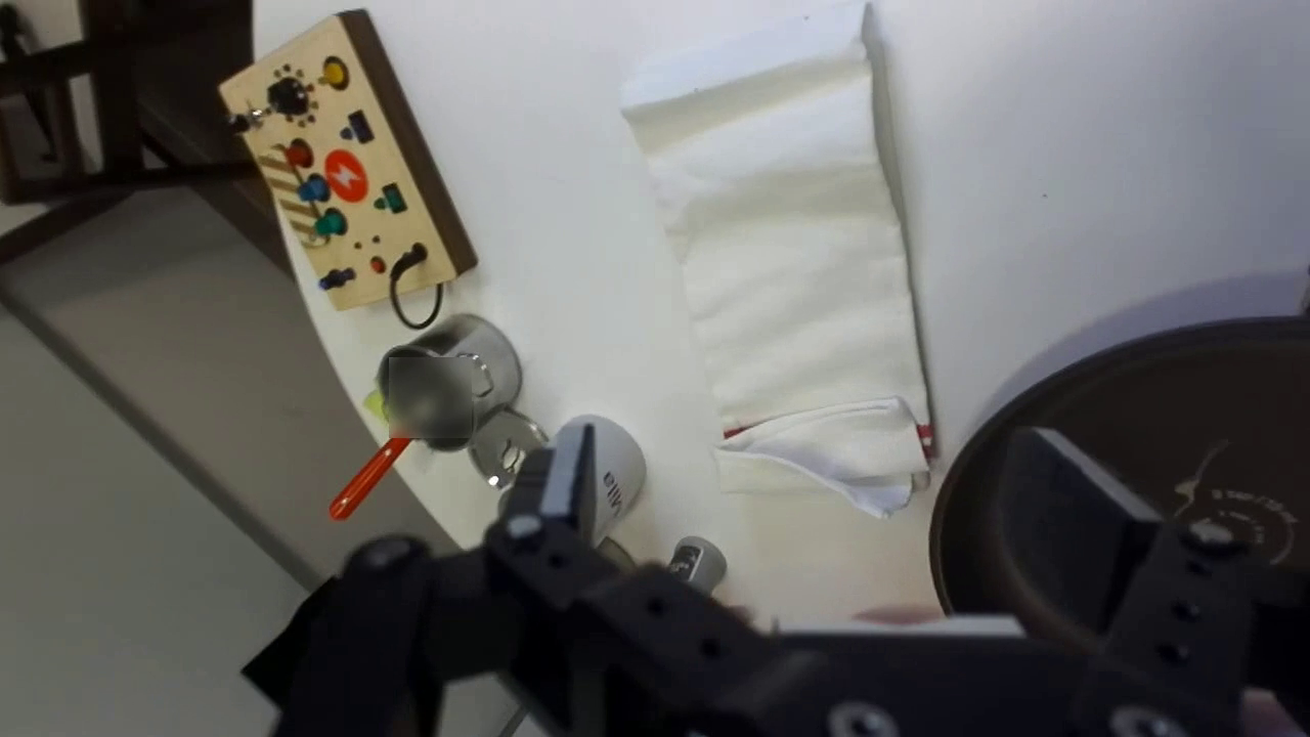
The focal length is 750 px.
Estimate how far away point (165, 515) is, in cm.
133.3
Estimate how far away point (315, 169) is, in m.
0.589
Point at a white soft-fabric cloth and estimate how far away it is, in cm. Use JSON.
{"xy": [748, 111], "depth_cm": 44.1}
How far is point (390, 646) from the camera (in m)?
0.090
